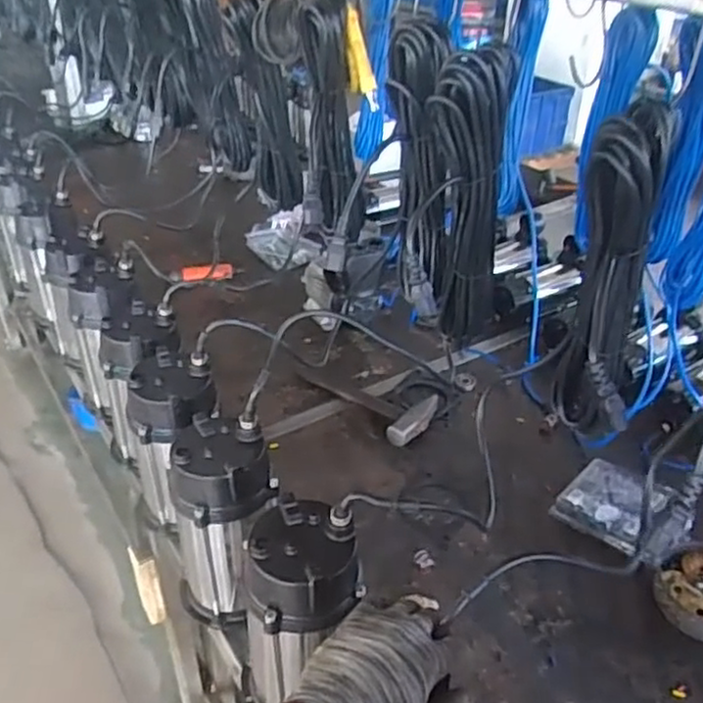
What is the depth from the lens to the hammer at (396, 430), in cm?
128.0
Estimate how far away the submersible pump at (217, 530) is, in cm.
86.4
